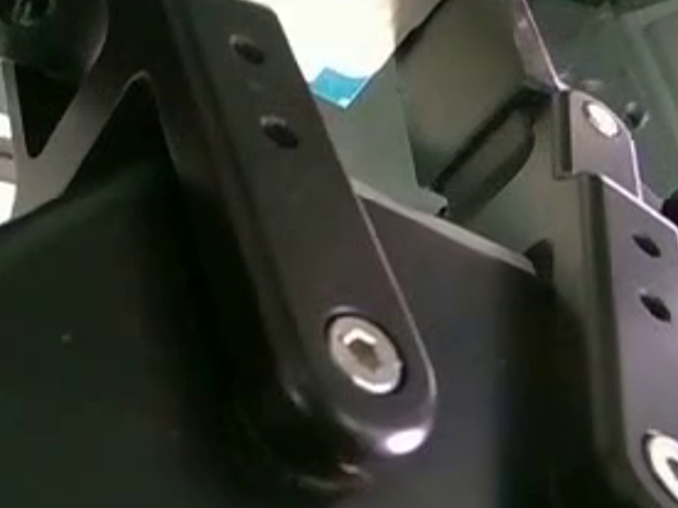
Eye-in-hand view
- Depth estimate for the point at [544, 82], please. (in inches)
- 4.8 inches
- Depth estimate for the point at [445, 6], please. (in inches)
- 5.5 inches
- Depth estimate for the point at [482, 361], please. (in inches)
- 3.1 inches
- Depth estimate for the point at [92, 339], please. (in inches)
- 2.3 inches
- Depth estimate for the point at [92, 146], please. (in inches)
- 3.4 inches
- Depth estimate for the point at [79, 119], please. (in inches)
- 3.5 inches
